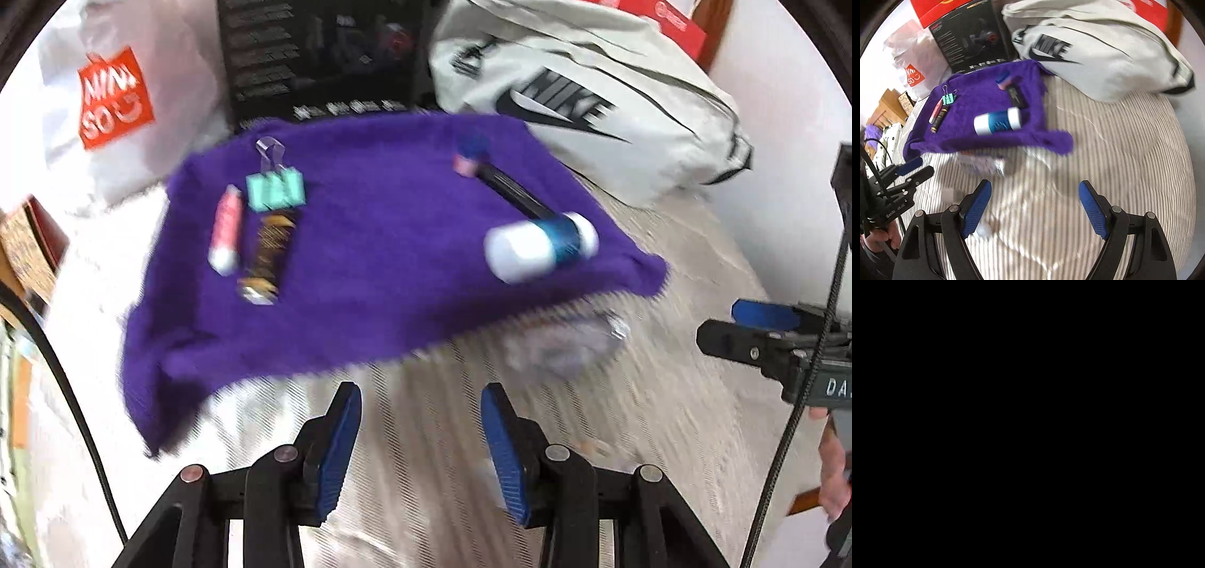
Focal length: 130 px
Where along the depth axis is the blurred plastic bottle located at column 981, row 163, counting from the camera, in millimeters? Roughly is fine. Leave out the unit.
174
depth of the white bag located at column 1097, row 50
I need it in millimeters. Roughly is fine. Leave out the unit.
146
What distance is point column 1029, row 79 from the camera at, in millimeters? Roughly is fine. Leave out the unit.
257
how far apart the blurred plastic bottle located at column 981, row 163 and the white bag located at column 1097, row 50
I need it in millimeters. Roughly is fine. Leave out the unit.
244
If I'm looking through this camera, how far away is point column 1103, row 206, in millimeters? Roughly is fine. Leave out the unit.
74
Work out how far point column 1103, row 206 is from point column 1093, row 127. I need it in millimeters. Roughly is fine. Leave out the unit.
164
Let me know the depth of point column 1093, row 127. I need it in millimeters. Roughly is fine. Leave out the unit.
211
